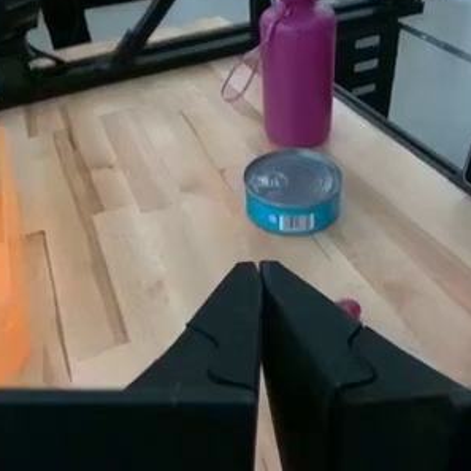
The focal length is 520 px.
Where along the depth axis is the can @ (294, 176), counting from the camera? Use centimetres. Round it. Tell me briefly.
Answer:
The can @ (294, 176) sits 45 centimetres from the camera.
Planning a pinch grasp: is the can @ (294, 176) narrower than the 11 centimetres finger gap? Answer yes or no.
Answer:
Yes.
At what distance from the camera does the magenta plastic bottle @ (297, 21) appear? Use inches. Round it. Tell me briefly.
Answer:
The distance from the camera to the magenta plastic bottle @ (297, 21) is 18 inches.
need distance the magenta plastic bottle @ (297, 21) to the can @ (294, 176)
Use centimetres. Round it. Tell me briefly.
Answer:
As the crow flies, the magenta plastic bottle @ (297, 21) to the can @ (294, 176) is 14 centimetres.
